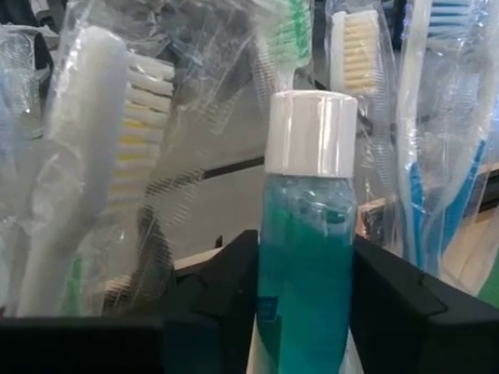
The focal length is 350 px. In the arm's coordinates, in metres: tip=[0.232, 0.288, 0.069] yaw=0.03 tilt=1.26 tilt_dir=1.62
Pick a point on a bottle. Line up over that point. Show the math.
Bottle: pixel (310, 200)
Going straight down, the gripper lands at: (300, 243)
Offset right in the image ≈ 0.002 m
Offset up in the image ≈ -0.011 m, ignoring height (the point only appears above the landing spot because of the viewpoint)
Image right, in the arm's axes = (cos(yaw), sin(yaw)) = (cos(0.03), sin(0.03)) = (1.000, 0.030)
Image up, in the arm's axes = (-sin(yaw), cos(yaw)) = (-0.030, 1.000)
Move = offset right × image right + offset up × image up = 0.002 × (1.000, 0.030) + (-0.011) × (-0.030, 1.000) = (0.002, -0.011) m
Target = tip + move = (0.232, 0.288) + (0.002, -0.011) = (0.234, 0.277) m
Length of the move = √(0.002² + (-0.011)²) = 0.011 m
Already lined up (within 0.02 m)? 0.011 < 0.02, so yes
